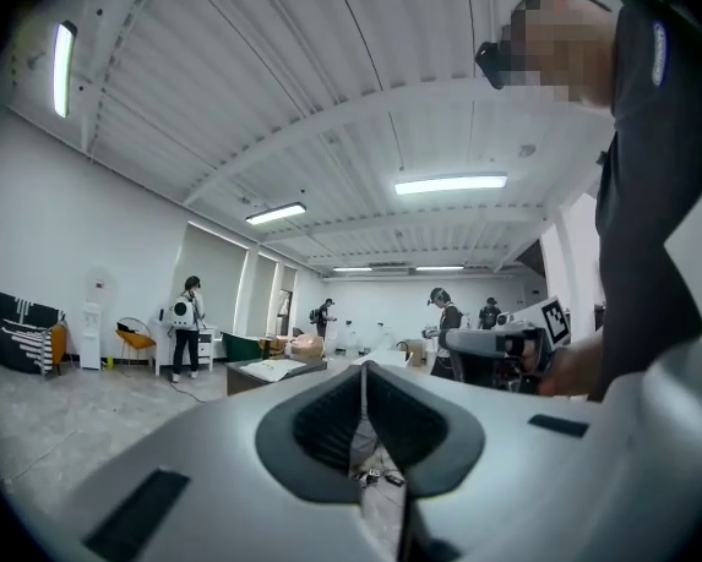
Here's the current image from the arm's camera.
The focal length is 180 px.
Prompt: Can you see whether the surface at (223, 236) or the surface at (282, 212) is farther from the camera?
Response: the surface at (223, 236)

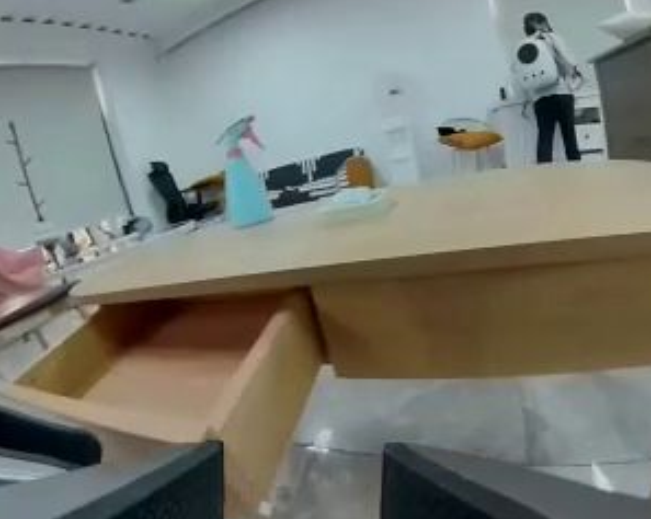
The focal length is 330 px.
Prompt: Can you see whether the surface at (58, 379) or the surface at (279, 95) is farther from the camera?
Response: the surface at (279, 95)

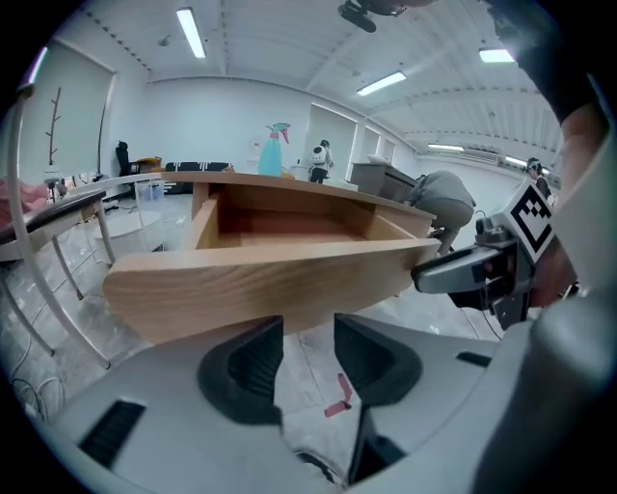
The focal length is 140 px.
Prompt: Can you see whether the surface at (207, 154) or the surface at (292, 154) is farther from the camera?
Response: the surface at (292, 154)

